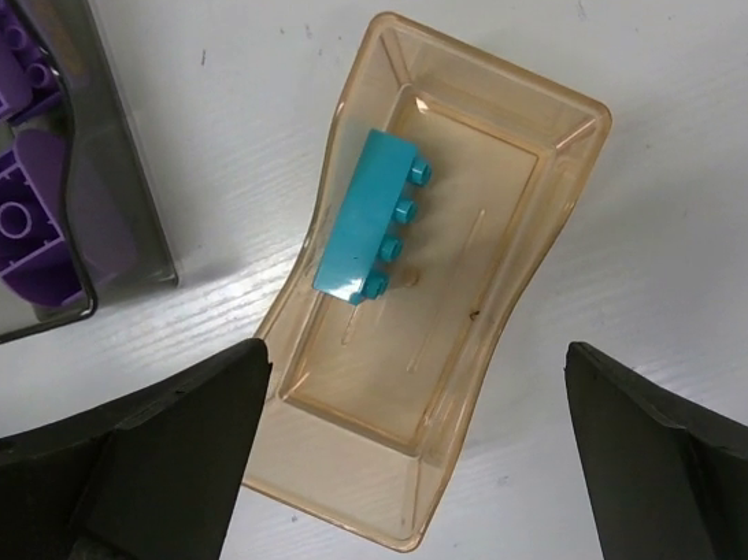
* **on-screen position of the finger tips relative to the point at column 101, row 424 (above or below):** Above.
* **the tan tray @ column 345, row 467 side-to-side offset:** 32 millimeters left.
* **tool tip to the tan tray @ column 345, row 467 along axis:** 6 millimeters.
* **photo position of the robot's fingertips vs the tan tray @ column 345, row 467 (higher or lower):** Higher.
